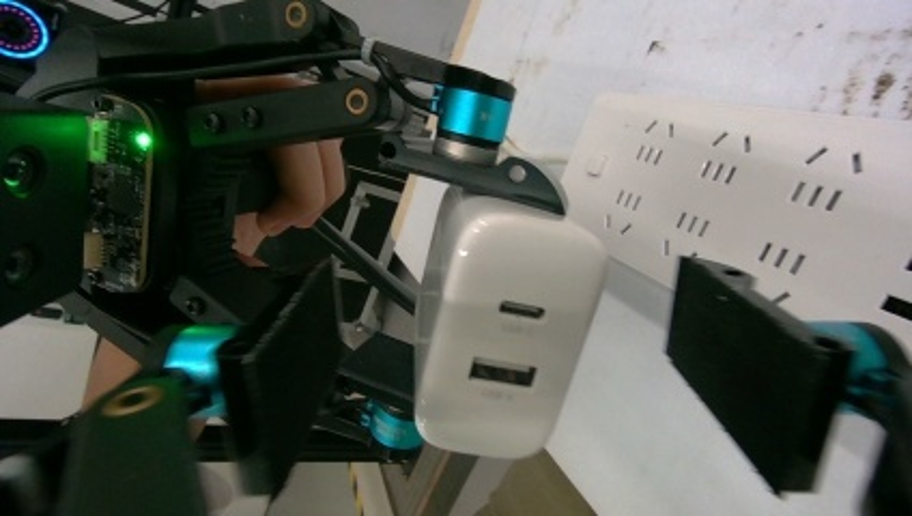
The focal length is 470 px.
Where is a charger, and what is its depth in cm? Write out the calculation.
Location: (506, 323)
Opposite edges: (464, 452), (531, 210)
Apparent size = sqrt((531 - 464)^2 + (452 - 210)^2) = 251 px
True size: about 3.9 cm
Depth = focal length * true size / apparent size = 470 * 3.9 / 251 = 7.3 cm
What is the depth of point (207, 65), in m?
0.095
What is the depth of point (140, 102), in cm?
9.3
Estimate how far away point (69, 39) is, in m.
0.097
